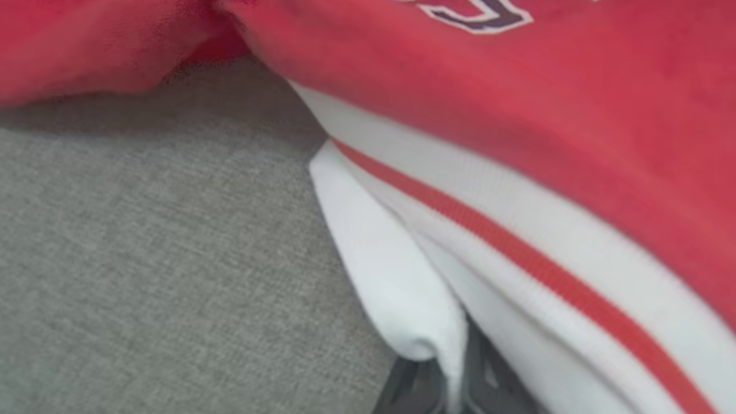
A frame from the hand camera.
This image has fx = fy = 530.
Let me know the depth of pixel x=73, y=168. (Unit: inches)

approx. 4.9 inches

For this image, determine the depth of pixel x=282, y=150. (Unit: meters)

approx. 0.118 meters

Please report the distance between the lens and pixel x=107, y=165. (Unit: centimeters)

approx. 12.4 centimeters

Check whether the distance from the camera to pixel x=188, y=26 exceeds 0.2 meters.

no

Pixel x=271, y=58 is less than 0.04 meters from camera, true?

no

